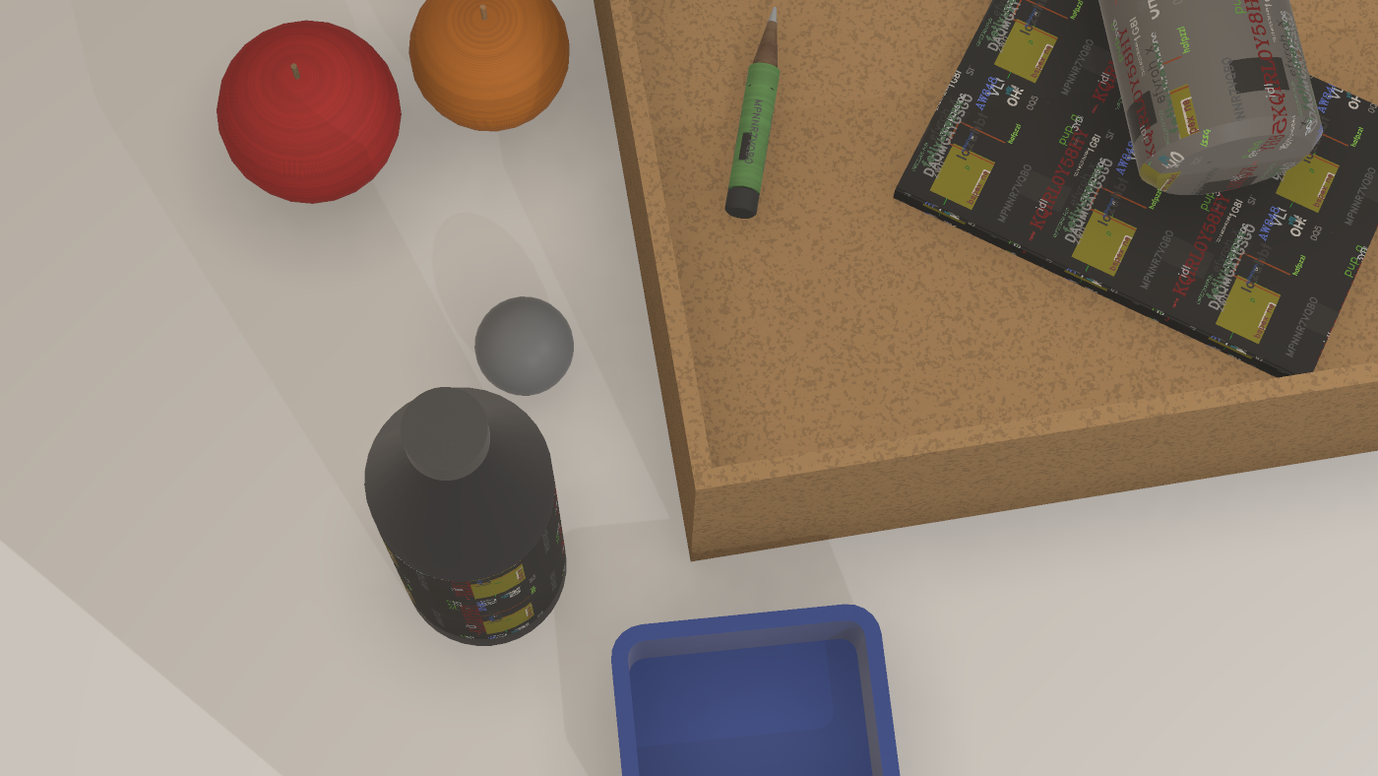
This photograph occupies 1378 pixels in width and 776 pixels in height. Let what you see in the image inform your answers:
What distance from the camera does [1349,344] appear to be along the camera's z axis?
1.03m

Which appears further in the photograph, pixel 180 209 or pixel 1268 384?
pixel 180 209

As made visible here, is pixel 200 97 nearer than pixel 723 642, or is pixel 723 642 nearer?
pixel 723 642

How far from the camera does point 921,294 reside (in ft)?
3.39

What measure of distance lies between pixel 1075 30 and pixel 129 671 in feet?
1.66

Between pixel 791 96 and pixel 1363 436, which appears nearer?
pixel 1363 436

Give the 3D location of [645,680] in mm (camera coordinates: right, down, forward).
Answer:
(-18, 123, 978)

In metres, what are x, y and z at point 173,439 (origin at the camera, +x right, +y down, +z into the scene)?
(-0.224, 0.022, 1.010)

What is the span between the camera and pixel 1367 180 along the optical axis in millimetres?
1041

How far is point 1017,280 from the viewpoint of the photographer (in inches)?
40.74

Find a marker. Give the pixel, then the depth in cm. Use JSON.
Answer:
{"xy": [754, 126], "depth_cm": 103.9}

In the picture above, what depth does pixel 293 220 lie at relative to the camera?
3.416 ft

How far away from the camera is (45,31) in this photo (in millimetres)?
1067

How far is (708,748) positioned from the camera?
97.0 cm

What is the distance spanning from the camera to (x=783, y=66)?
1.06 meters

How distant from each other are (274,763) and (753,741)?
7.89 inches

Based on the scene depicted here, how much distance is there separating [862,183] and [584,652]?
24.7 centimetres

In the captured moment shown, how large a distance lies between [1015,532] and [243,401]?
341 millimetres
